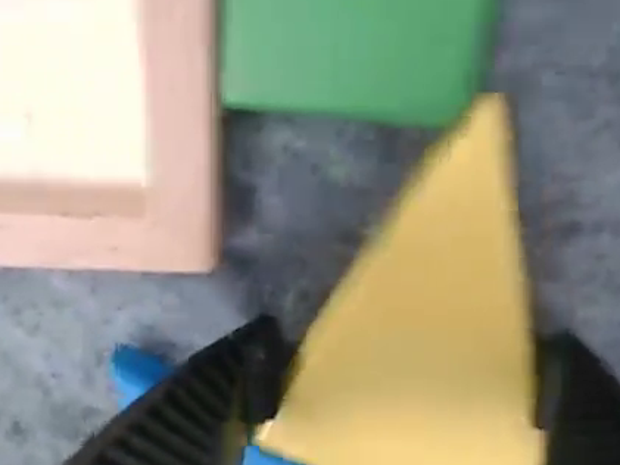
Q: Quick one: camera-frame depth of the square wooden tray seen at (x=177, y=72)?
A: Roughly 3.5 inches.
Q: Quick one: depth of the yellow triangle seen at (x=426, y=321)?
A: Roughly 4.1 inches.
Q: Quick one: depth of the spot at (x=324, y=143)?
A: Roughly 4.0 inches.
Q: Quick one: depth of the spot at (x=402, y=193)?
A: Roughly 4.1 inches.
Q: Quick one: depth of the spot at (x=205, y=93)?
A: Roughly 3.6 inches.
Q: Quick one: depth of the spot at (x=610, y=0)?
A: Roughly 3.5 inches.
